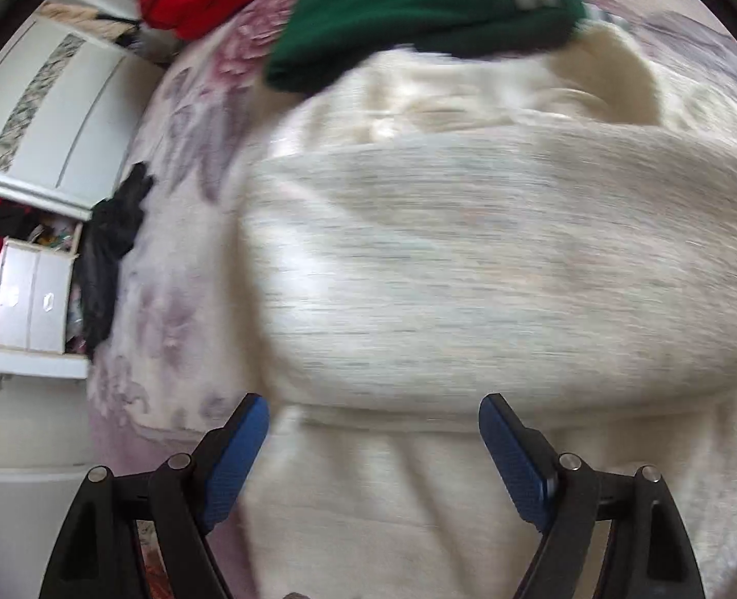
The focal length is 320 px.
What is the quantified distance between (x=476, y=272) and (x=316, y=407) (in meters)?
0.127

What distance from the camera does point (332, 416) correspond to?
0.193m

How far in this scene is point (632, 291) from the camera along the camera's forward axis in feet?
0.360

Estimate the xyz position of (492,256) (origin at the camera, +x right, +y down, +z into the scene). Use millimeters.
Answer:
(63, -22, 149)

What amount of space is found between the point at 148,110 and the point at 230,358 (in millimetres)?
928

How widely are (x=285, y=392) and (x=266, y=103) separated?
35.0cm

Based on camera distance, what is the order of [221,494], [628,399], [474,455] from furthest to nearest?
[474,455]
[628,399]
[221,494]

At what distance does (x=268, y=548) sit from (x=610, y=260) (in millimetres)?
307

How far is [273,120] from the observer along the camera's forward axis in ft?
1.027

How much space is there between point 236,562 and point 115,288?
1.786 ft

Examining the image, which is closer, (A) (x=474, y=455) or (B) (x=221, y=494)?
(B) (x=221, y=494)

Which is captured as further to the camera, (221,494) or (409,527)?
(409,527)

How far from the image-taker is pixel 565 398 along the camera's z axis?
131mm

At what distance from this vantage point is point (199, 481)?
0.199 ft

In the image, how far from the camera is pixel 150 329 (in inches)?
14.91

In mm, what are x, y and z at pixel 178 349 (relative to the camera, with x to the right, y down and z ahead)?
(-230, 59, 328)

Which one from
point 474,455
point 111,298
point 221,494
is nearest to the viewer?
point 221,494

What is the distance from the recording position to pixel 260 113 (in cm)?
33.1

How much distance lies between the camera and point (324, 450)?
7.76 inches

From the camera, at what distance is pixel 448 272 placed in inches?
6.30

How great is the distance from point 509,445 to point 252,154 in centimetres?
36.3

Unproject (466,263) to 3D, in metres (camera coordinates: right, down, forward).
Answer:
(0.050, -0.019, 0.156)
